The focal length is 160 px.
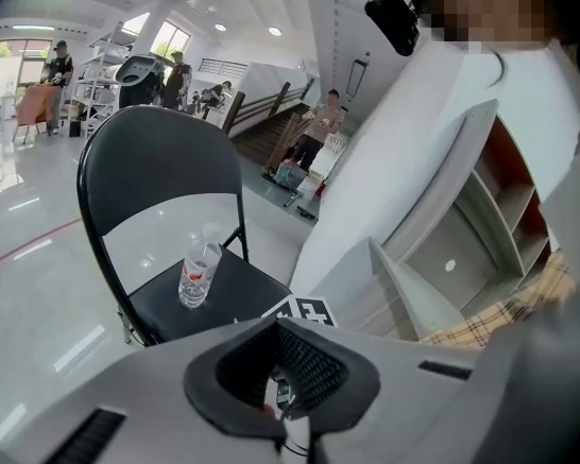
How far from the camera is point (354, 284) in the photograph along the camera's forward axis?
0.56 m

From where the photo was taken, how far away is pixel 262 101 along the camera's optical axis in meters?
3.77

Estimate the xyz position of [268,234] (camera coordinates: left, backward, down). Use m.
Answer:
(0.231, -1.690, 0.022)

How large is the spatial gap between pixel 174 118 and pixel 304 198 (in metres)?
2.54

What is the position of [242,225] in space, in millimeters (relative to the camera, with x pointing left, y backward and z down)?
(170, -561, -24)

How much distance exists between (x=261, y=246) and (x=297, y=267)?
41.0 cm

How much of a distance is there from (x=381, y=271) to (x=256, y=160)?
3.54m

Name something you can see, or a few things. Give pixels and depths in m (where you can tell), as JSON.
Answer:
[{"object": "black folding chair", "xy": [234, 292], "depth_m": 0.445}, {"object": "clear water bottle", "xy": [198, 273]}]

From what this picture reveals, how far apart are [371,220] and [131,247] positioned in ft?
4.41

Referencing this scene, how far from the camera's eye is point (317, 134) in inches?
101.18

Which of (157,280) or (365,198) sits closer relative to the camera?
(157,280)

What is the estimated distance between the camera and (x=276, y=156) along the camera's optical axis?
3183 millimetres

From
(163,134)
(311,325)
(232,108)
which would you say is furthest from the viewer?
(232,108)

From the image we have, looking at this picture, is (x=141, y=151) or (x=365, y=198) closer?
(x=141, y=151)

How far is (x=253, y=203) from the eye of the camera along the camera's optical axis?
1.75 metres

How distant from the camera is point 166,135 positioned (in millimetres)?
229

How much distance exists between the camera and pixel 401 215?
48.5 centimetres

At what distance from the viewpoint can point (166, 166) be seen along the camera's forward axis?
24.7 centimetres
